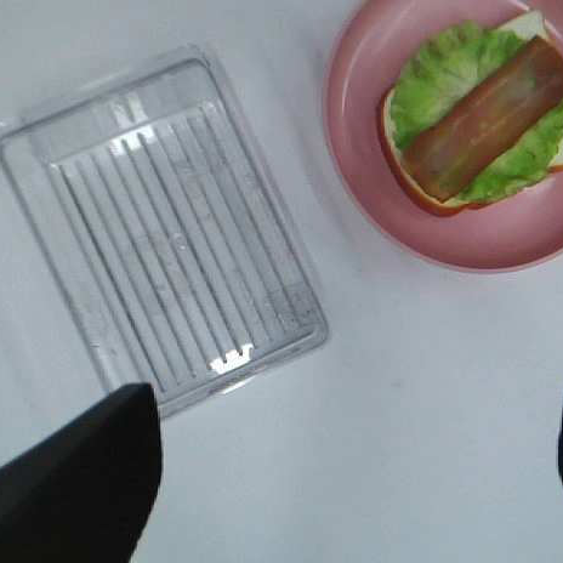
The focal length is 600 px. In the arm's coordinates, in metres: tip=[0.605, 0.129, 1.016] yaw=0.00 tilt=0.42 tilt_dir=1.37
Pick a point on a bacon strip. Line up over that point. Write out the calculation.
Bacon strip: pixel (495, 114)
Spot straight below the gripper: (312, 331)
Offset right in the image: about 0.113 m
Offset up in the image: about 0.144 m
Image right, in the arm's axes = (cos(yaw), sin(yaw)) = (cos(0.00), sin(0.00)) = (1.000, 0.000)
Image up, in the arm's axes = (-sin(yaw), cos(yaw)) = (0.000, 1.000)
Move = offset right * image right + offset up * image up = 0.113 * (1.000, 0.000) + 0.144 * (0.000, 1.000) = (0.113, 0.144) m
New position = tip + move = (0.605, 0.129) + (0.113, 0.144) = (0.718, 0.273) m
Length of the move = sqrt(0.113^2 + 0.144^2) = 0.183 m
Lined up before moving (within 0.02 m)? 0.183 >= 0.02, so no
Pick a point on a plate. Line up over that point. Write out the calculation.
Plate: pixel (524, 229)
Spot straight below the gripper: (312, 331)
Offset right in the image: about 0.145 m
Offset up in the image: about 0.073 m
Image right, in the arm's axes = (cos(yaw), sin(yaw)) = (cos(0.00), sin(0.00)) = (1.000, 0.000)
Image up, in the arm's axes = (-sin(yaw), cos(yaw)) = (0.000, 1.000)
Move = offset right * image right + offset up * image up = 0.145 * (1.000, 0.000) + 0.073 * (0.000, 1.000) = (0.145, 0.073) m
New position = tip + move = (0.605, 0.129) + (0.145, 0.073) = (0.750, 0.202) m
Length of the move = sqrt(0.145^2 + 0.073^2) = 0.162 m
Lined up before moving (within 0.02 m)? 0.162 >= 0.02, so no
